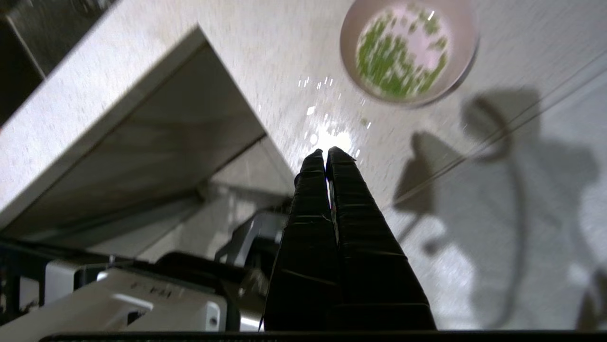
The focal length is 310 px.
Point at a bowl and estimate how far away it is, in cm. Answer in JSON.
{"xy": [409, 38], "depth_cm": 31.2}
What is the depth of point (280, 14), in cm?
35.5
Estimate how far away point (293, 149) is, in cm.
36.7
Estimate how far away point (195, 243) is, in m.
1.416
